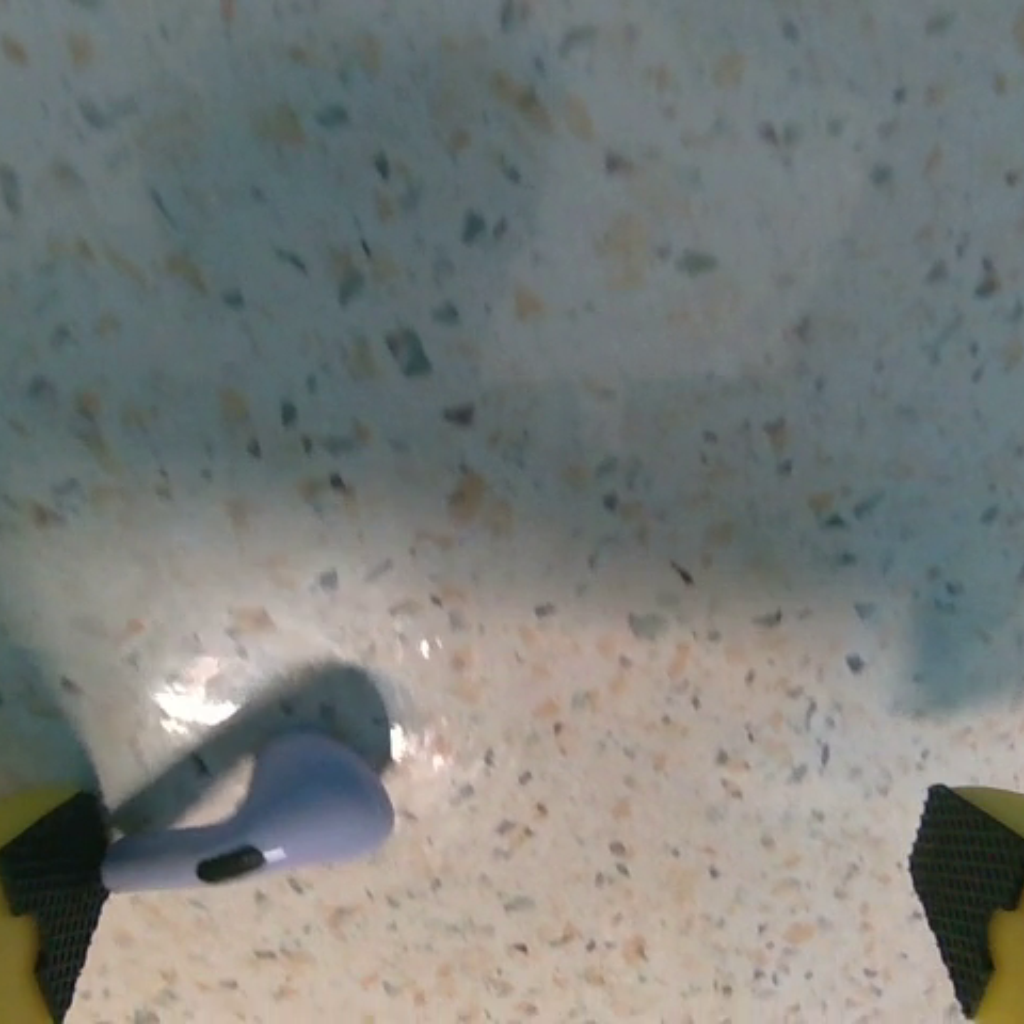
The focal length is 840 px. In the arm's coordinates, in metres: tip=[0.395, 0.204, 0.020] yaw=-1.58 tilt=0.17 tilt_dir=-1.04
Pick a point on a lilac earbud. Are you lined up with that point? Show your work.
Lilac earbud: pixel (269, 807)
Where the gripper would land: (498, 786)
Offset right in the picture ≈ -0.025 m
Offset up in the picture ≈ 0.006 m, after correcting for the viewing angle (in raw pixels, the point is below the landing spot)
Picture right, in the arm's axes = (cos(yaw), sin(yaw)) = (cos(-1.58), sin(-1.58)) = (-0.009, -1.000)
Picture up, in the arm's axes = (-sin(yaw), cos(yaw)) = (1.000, -0.009)
Move = offset right × picture right + offset up × picture up = -0.025 × (-0.009, -1.000) + 0.006 × (1.000, -0.009) = (0.006, 0.025) m
Target = tip + move = (0.395, 0.204) + (0.006, 0.025) = (0.401, 0.229) m
Length of the move = √(0.006² + 0.025²) = 0.026 m
Lined up (within 0.02 m)? 0.026 ≥ 0.02, so no
